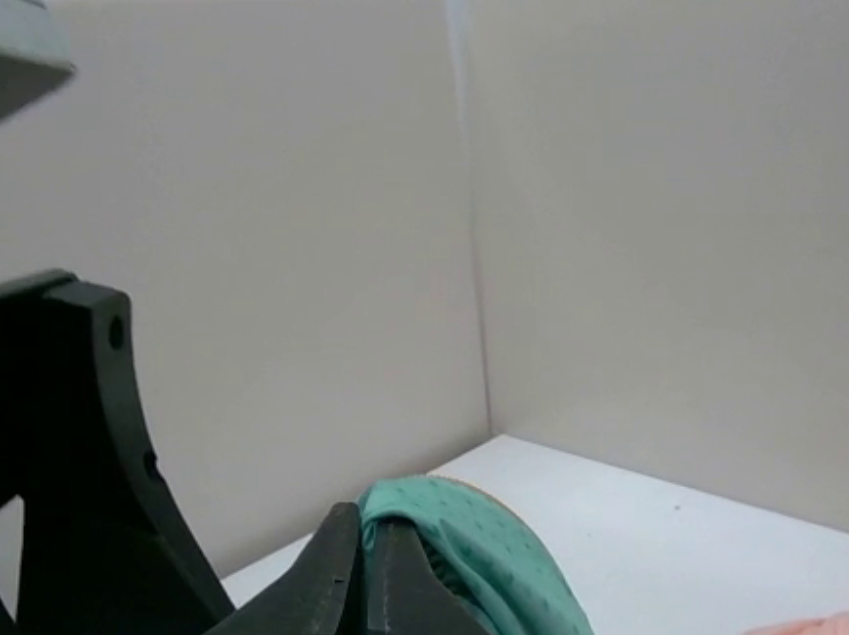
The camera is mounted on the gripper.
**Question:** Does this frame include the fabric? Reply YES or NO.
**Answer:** YES

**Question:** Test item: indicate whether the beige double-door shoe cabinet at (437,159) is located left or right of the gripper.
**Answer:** no beige double-door shoe cabinet in this image

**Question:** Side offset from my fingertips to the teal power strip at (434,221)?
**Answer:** not found

